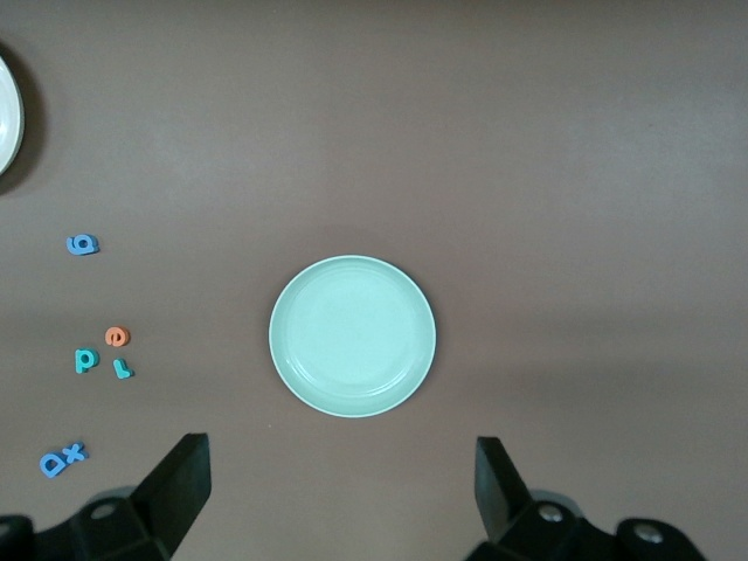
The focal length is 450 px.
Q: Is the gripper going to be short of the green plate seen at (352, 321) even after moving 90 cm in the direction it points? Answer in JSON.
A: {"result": false}
